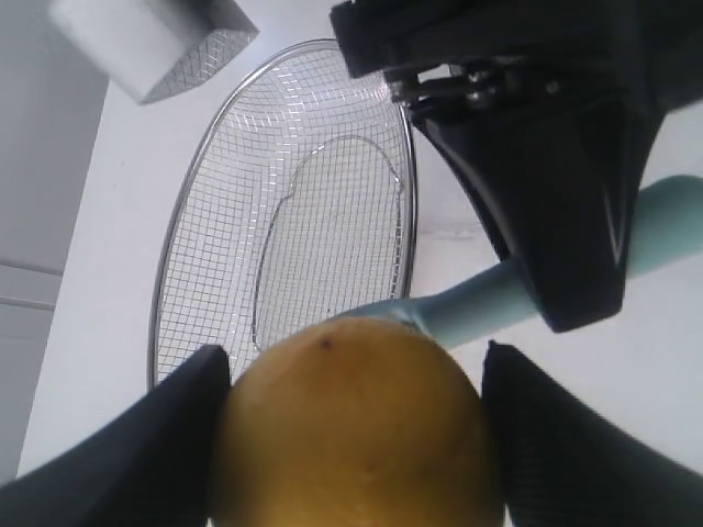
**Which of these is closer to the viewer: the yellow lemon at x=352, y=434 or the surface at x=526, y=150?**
The yellow lemon at x=352, y=434

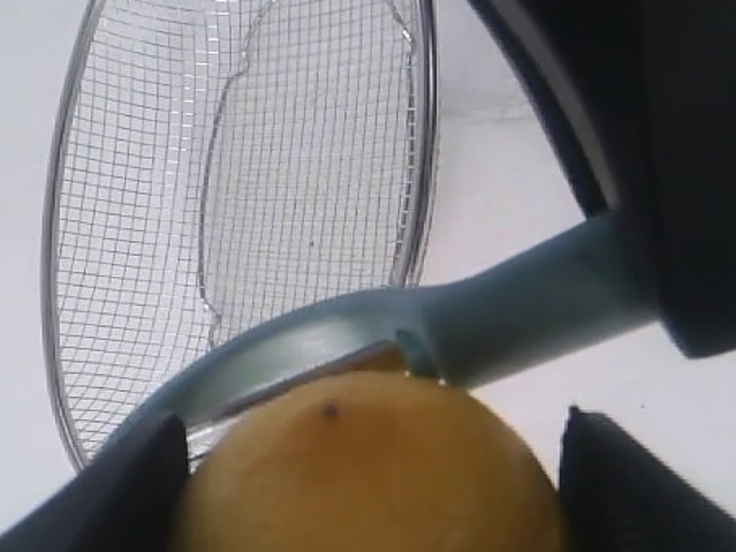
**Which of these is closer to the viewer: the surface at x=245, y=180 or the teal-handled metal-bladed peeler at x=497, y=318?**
The teal-handled metal-bladed peeler at x=497, y=318

